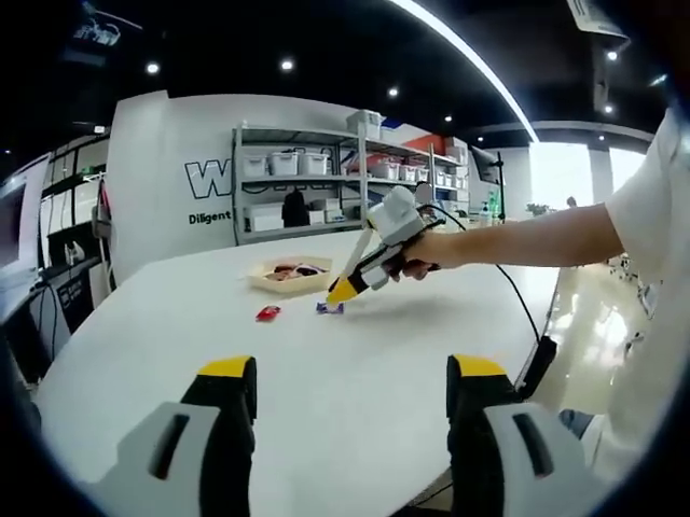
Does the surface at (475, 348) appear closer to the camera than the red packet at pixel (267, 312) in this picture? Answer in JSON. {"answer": true}
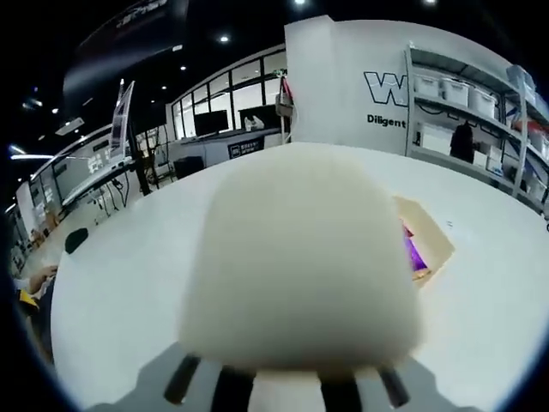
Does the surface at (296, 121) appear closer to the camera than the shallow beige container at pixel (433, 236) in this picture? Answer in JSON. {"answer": false}
